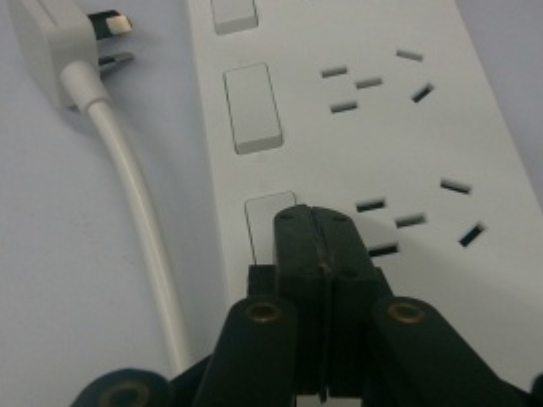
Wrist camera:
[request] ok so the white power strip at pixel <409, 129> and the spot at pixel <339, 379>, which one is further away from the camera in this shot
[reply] The white power strip at pixel <409, 129>.
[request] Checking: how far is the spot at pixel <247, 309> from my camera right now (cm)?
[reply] Approx. 7.0 centimetres.
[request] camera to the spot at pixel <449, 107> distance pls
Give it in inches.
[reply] Approx. 4.9 inches.
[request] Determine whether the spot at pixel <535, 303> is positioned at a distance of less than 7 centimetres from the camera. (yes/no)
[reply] No.
